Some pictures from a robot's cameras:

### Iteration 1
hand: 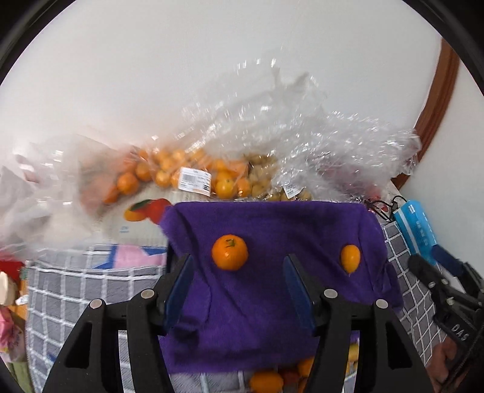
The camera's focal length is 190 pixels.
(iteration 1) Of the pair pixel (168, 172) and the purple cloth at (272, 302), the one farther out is pixel (168, 172).

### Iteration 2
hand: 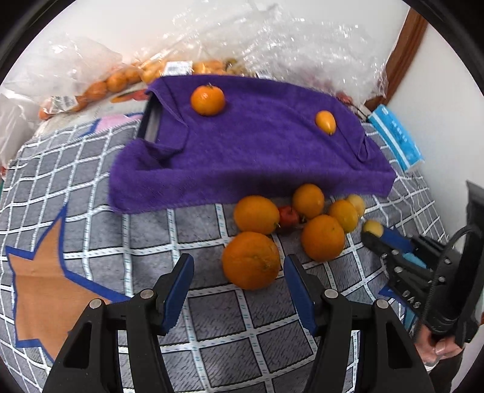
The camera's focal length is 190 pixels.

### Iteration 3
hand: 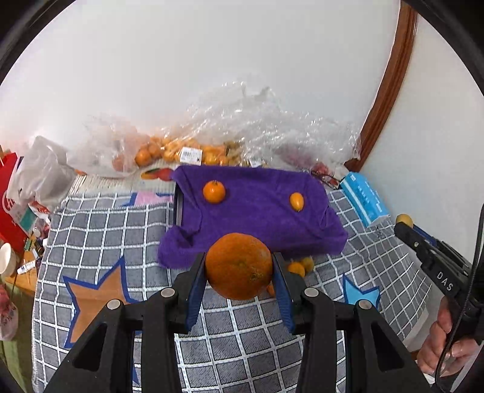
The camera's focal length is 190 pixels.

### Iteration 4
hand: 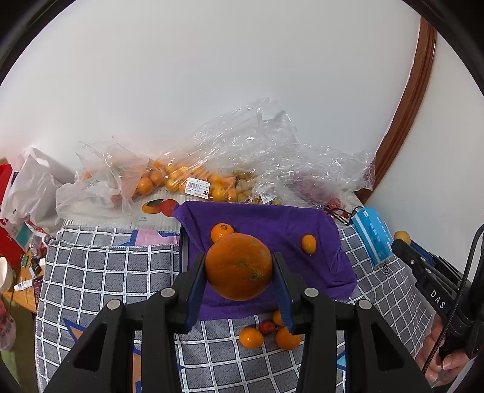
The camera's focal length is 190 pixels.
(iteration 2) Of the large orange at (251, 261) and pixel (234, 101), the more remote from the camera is pixel (234, 101).
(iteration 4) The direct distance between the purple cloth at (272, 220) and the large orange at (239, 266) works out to 31.0 centimetres.
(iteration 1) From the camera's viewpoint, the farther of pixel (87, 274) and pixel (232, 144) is pixel (232, 144).
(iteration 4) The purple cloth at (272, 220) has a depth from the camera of 39.7 centimetres.
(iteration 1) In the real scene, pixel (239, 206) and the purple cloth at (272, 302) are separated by 13.4 centimetres, point to point.
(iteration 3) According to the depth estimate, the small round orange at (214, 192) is 34.3 centimetres from the camera.
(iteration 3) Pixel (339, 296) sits 27.9 centimetres from the camera.
